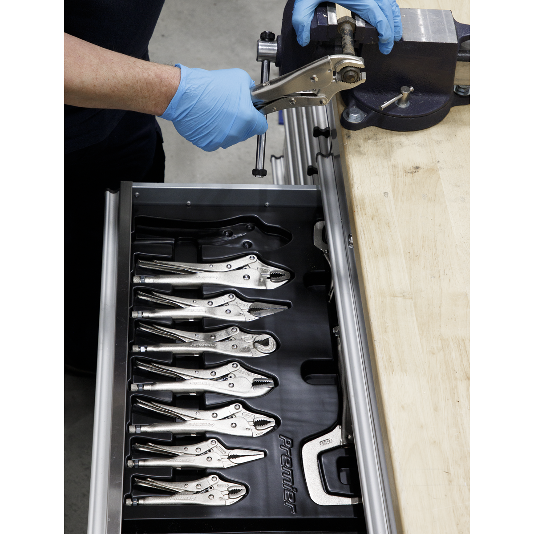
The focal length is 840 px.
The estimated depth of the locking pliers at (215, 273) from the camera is 124.7 centimeters.
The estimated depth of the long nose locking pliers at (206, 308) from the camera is 122.5 centimeters.
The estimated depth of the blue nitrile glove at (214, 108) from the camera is 120.4 centimeters.
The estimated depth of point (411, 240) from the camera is 107.0 centimeters.
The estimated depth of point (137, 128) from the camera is 150.6 centimeters.
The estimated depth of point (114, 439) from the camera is 108.3 centimeters.
